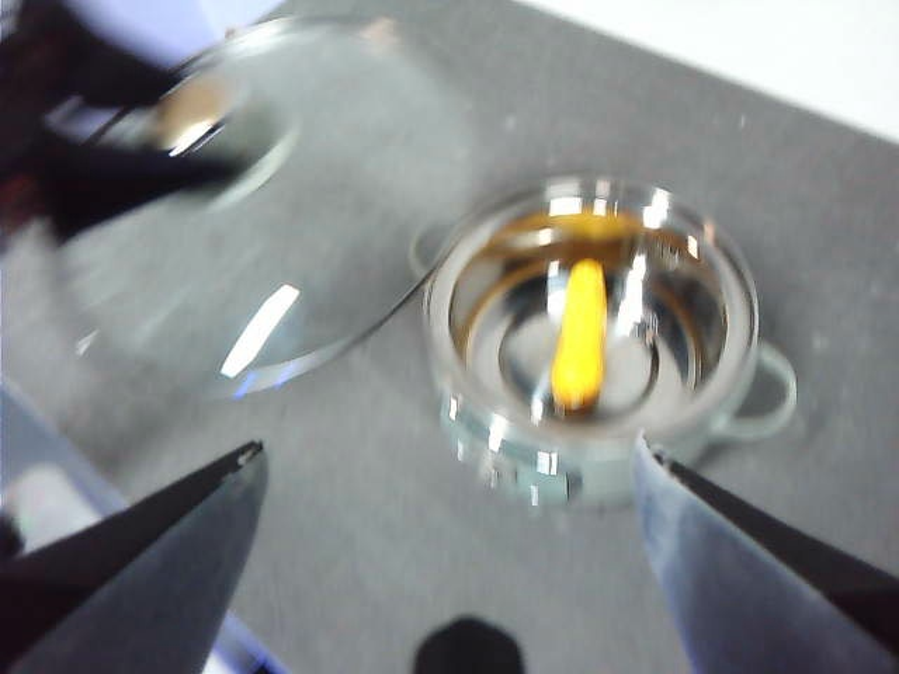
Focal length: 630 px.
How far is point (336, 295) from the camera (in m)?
0.649
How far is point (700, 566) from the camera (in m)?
0.105
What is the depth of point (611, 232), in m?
0.507
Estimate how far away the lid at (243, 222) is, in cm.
72.9
